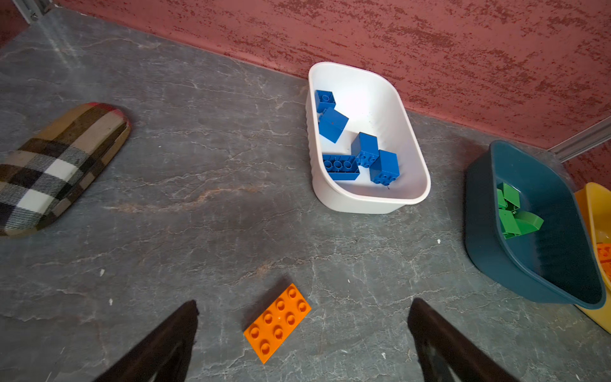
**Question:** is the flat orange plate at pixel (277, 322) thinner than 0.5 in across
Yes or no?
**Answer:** no

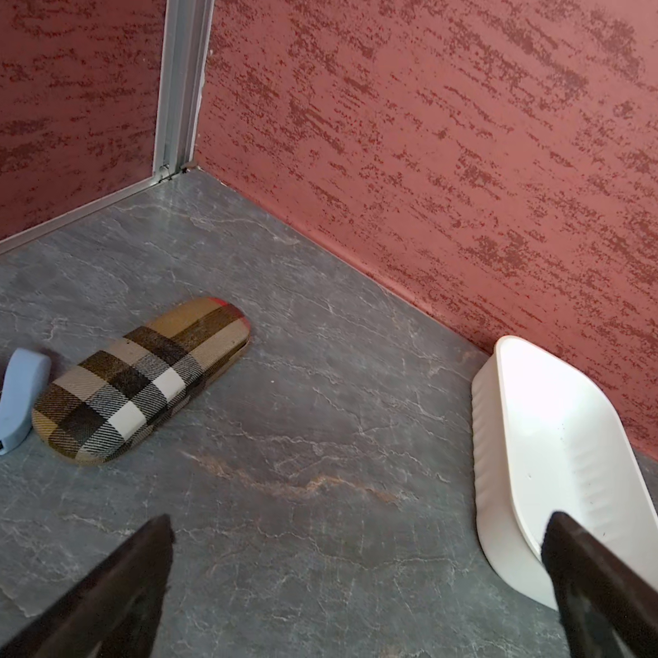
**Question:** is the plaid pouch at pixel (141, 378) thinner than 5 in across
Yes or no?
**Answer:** yes

